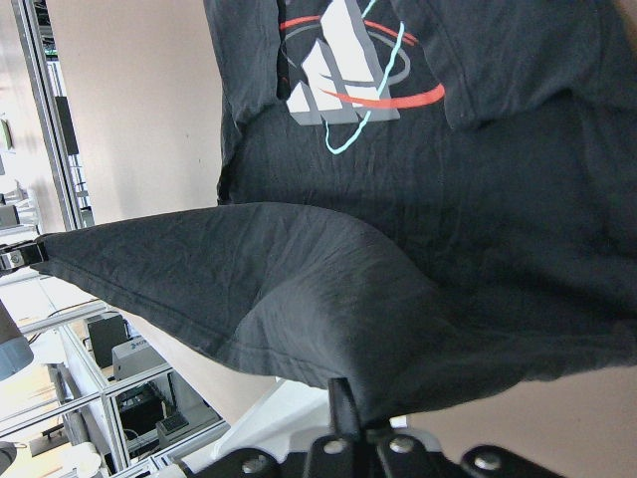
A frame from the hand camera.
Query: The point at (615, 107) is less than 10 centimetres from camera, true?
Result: Nope
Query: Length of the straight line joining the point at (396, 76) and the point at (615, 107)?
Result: About 16.2 centimetres
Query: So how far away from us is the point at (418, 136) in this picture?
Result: About 36.0 centimetres
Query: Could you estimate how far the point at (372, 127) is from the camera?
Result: About 39.6 centimetres
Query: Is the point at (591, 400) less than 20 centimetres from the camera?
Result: Nope
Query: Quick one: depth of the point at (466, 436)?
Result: About 40.3 centimetres
